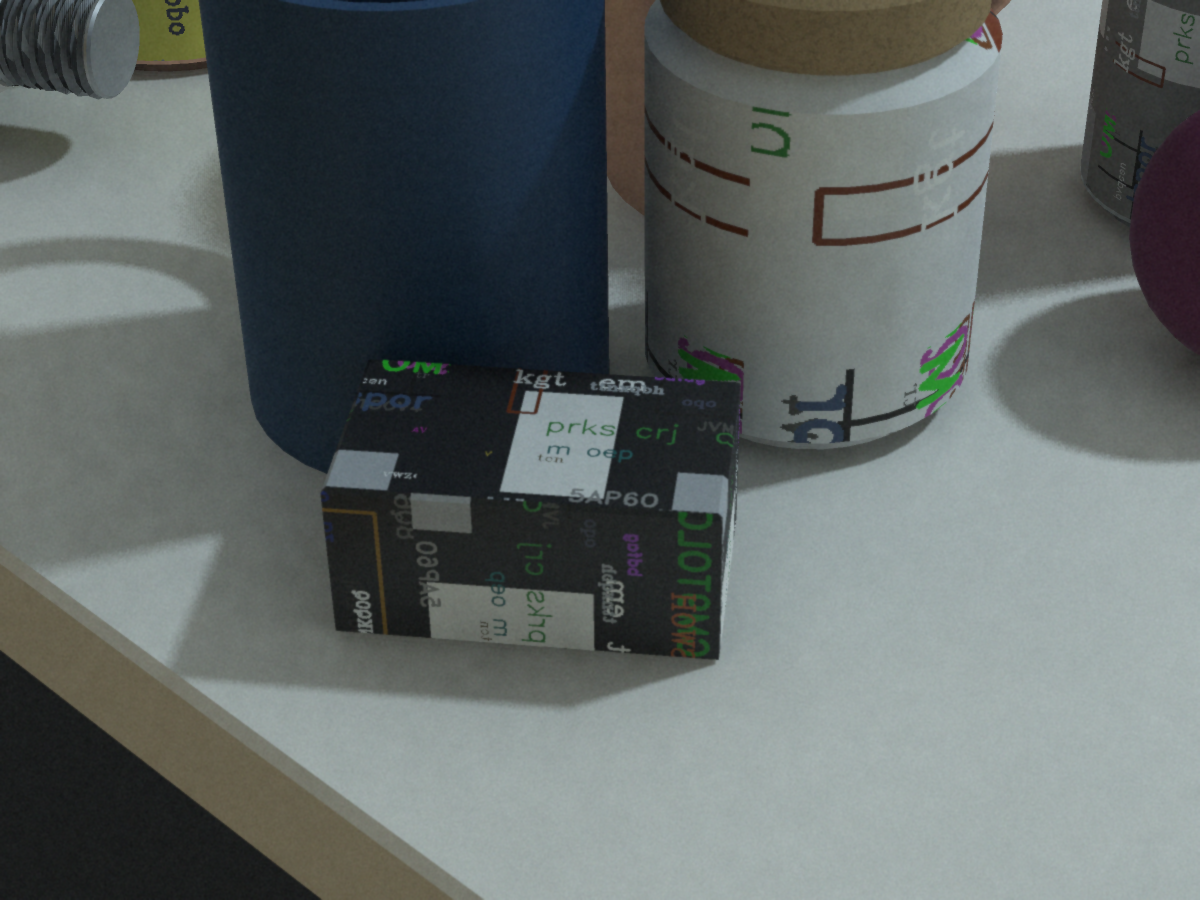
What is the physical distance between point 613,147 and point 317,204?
0.128m

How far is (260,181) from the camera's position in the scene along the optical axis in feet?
1.309

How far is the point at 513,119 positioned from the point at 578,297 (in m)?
0.046

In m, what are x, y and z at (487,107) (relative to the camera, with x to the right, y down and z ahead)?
(-0.019, -0.058, 0.383)

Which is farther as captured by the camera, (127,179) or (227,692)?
(127,179)

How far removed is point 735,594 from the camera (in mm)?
403

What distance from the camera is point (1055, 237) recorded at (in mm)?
496

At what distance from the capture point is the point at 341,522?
380mm

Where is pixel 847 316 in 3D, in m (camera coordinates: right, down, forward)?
(0.045, -0.024, 0.411)

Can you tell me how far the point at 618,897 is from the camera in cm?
34.7

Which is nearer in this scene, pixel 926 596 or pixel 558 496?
pixel 558 496

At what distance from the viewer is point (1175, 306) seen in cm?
43.5

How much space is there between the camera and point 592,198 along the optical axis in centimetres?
41.6

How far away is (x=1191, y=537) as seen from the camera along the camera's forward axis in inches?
16.30

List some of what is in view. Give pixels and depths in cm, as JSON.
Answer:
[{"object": "box", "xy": [535, 508], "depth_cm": 37.3}]

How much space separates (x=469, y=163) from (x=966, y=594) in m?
0.116

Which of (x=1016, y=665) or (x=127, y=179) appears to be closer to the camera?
(x=1016, y=665)

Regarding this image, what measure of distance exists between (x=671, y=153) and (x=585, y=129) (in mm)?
16
